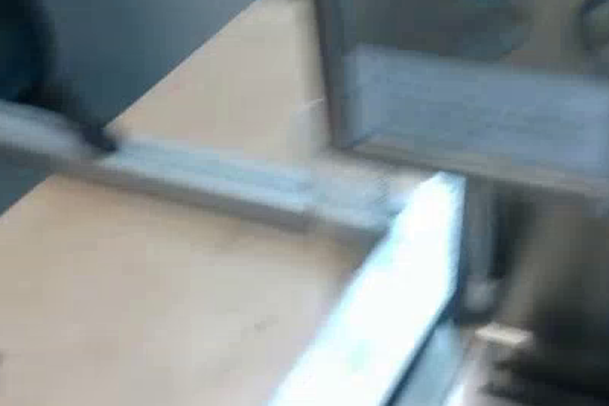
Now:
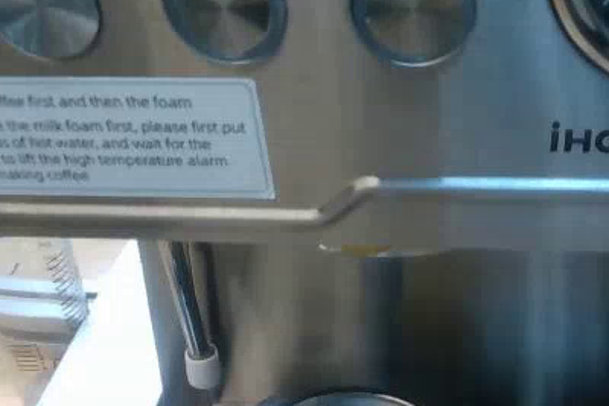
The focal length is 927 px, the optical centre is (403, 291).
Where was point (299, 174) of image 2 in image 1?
out of view
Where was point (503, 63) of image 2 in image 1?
out of view
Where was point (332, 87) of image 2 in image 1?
out of view
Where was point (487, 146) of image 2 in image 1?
out of view
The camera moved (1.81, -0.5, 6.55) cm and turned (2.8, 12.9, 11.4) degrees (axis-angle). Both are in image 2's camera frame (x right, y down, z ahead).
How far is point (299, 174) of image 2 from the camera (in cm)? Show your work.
Match in image 1: out of view, so can't triangulate
Estimated depth ≈ 17.2 cm
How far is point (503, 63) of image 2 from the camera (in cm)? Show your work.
Match in image 1: out of view, so can't triangulate
Estimated depth ≈ 15.6 cm
